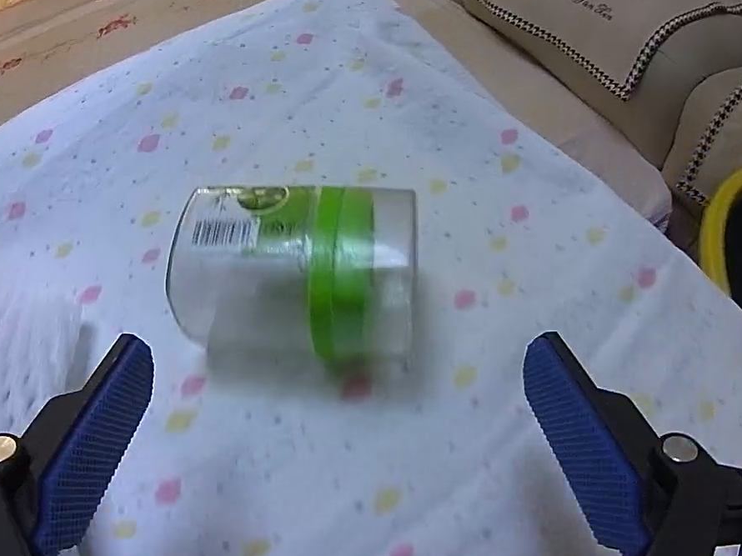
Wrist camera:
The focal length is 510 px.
What's the minimum gripper opening that fits around the jar? Answer: Around 7.1 centimeters.
Checking: how far is the jar from my camera right now? Answer: Around 13.8 centimeters.
The tabletop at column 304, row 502 is how far from the camera? Answer: Around 13.4 centimeters.
